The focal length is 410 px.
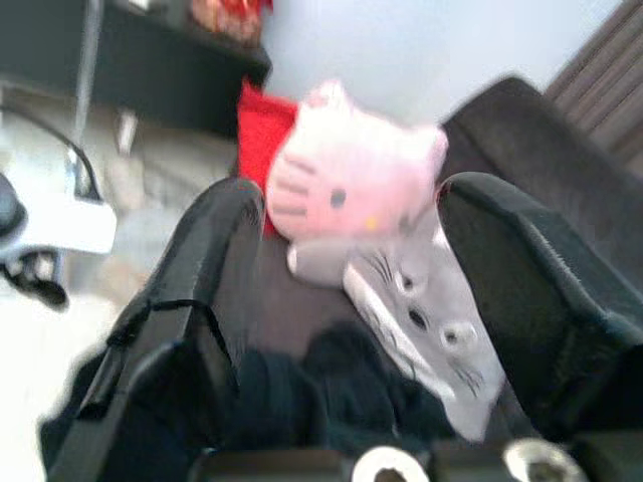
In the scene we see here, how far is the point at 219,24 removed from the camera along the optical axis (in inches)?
45.73

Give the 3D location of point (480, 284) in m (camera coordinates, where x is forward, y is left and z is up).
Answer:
(0.085, -0.033, -0.010)

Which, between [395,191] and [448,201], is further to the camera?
[395,191]

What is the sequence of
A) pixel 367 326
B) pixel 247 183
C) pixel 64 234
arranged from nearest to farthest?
pixel 247 183, pixel 64 234, pixel 367 326

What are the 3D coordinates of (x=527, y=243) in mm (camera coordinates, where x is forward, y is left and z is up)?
(68, -34, -1)

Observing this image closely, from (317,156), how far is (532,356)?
746 millimetres

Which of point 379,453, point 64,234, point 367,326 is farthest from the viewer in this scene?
point 367,326

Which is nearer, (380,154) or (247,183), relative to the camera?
(247,183)

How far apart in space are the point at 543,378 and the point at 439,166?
0.840m

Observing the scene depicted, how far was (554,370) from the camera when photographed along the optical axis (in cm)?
6.5

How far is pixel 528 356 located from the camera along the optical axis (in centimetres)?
7.0

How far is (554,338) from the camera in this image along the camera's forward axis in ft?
0.208

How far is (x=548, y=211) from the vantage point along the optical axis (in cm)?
7.5

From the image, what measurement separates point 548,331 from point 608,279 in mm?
12

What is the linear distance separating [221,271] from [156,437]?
2.7 centimetres

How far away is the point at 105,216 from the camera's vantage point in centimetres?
38.8

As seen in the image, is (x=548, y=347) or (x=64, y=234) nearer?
(x=548, y=347)

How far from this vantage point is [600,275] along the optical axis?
0.201ft

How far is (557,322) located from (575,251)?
0.040 ft

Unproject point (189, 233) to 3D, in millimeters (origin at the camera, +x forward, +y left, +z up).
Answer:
(72, 23, 0)

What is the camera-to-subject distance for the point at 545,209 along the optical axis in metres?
0.076

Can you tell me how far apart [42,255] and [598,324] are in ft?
1.389

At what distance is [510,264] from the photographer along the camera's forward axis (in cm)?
7.2
